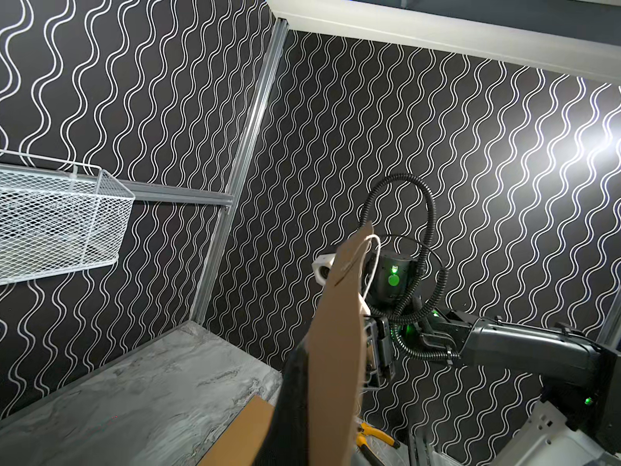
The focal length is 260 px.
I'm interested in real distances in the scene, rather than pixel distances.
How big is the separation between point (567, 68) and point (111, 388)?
1183 mm

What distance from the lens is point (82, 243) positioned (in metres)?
0.359

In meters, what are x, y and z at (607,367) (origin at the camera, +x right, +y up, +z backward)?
(0.395, -0.167, -0.355)

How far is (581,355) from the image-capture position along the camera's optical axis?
0.362 metres

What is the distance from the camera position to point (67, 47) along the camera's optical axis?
0.380 m

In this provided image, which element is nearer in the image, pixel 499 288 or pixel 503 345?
pixel 503 345

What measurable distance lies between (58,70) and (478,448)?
114.1 centimetres

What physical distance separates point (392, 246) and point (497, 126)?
1.227ft

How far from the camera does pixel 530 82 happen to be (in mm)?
599

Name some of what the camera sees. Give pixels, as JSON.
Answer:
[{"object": "bag", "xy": [337, 343]}]

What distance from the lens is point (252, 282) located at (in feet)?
2.888

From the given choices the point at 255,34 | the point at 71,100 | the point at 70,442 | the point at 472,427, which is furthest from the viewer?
the point at 255,34

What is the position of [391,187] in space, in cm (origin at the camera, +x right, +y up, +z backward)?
(22.2, 11.9, -71.4)

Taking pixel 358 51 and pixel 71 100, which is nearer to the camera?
pixel 71 100

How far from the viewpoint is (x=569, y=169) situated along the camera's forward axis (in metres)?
0.589

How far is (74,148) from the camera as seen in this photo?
432 millimetres

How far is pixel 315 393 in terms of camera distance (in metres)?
0.074

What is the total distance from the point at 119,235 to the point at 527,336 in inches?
24.36
